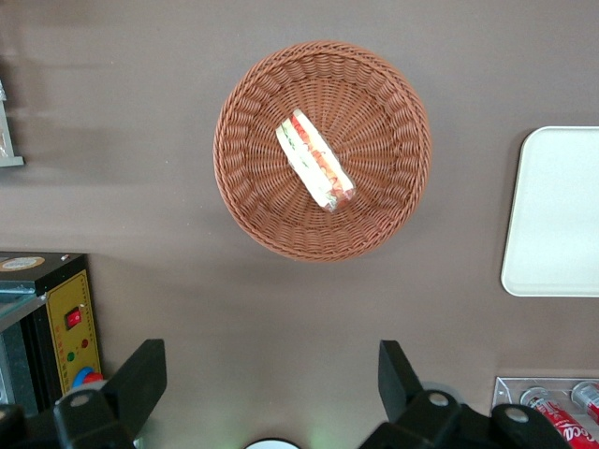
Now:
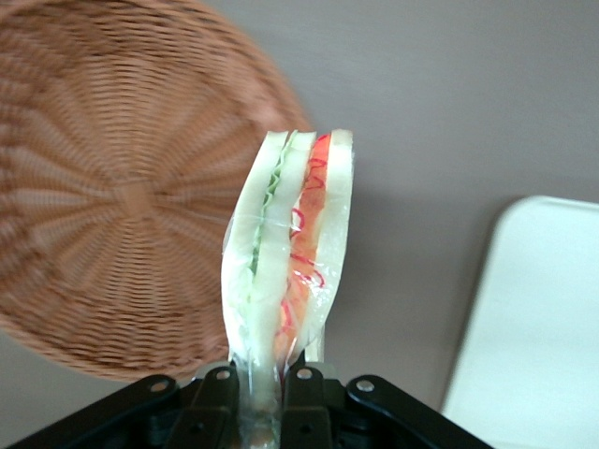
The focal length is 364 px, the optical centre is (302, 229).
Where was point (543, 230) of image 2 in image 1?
[549, 146]
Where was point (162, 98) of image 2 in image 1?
[331, 100]
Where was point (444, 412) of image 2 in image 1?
[503, 269]
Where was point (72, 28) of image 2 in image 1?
[290, 69]
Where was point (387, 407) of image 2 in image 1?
on the gripper
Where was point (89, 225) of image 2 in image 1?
[290, 178]
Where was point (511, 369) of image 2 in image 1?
[541, 235]
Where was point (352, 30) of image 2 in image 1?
[430, 48]
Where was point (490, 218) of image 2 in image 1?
[518, 144]
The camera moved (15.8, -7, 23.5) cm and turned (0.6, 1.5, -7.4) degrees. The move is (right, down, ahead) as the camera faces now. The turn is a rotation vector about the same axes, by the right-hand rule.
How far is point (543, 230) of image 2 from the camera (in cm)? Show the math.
Same point in image 1: (549, 146)
Lens distortion: small
With the camera's turn undone = (549, 146) rotated by (-0.6, -1.5, 7.4) degrees = (543, 183)
Shift in y = 183 - 230 = -47 px
Pixels from centre = 183 - 229 = -46 px
Depth = (focal length * move down - pixels from centre * move ahead) / shift = (364 * (-7) - (-46) * 23.5) / (-47) = (-2548 - (-1081)) / (-47) = -1467 / (-47) = 31.2 cm
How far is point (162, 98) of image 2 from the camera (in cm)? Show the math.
Same point in image 1: (331, 100)
Lens distortion: small
With the camera's turn undone = (331, 100) rotated by (-0.6, -1.5, 7.4) degrees = (337, 109)
Shift in x = 337 - 162 = 175 px
Pixels from centre = 337 - 302 = 35 px
Depth = (focal length * move right - pixels from centre * move ahead) / shift = (364 * 15.8 - 35 * 23.5) / 175 = (5751.2 - 822.5) / 175 = 4928.7 / 175 = 28.2 cm
